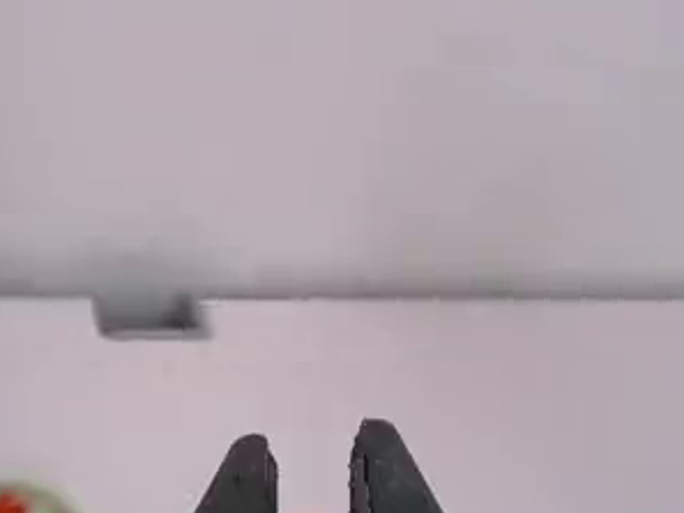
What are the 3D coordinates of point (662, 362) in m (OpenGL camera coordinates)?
(0.241, -0.078, -0.699)

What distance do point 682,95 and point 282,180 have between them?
0.302 m

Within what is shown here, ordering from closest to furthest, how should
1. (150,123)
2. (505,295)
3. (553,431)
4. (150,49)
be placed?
(150,49) < (150,123) < (553,431) < (505,295)

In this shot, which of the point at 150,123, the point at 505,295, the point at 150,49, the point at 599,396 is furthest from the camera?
the point at 505,295

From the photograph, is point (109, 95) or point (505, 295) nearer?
point (109, 95)

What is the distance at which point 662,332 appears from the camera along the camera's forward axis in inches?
28.83

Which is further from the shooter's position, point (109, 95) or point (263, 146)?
point (263, 146)

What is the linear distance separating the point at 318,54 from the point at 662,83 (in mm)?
269

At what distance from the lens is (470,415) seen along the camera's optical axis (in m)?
0.568

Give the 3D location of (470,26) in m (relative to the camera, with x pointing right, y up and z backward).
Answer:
(0.074, 0.132, -0.506)

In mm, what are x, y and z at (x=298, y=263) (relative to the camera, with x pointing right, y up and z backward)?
(-29, -3, -583)

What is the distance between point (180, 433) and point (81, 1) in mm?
221

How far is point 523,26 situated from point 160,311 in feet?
0.903

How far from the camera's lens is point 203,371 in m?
0.507

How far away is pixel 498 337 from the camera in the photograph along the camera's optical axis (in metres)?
0.639

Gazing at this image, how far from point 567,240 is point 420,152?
0.599ft

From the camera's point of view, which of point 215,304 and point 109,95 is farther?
point 215,304

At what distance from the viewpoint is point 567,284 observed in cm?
72.5

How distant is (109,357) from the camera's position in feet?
1.598

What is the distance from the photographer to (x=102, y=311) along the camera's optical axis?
521mm

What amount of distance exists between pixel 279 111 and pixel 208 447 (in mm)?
182

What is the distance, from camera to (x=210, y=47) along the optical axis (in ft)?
1.469

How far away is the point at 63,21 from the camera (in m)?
0.408
